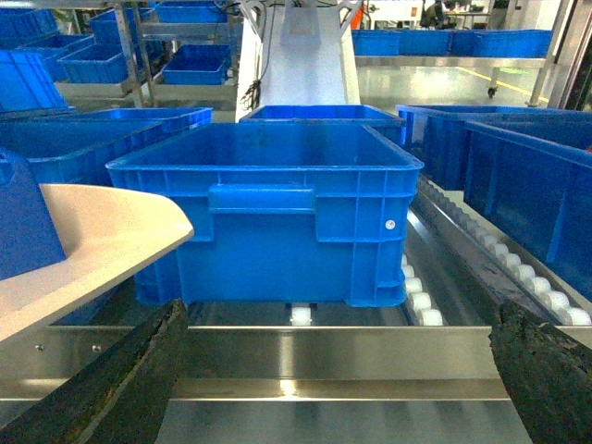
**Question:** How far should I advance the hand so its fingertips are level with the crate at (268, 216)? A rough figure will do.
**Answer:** around 26 cm

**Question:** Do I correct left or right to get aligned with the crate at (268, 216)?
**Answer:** left

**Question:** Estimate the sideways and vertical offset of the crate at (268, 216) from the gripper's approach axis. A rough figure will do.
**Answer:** left by 5 cm; down by 11 cm

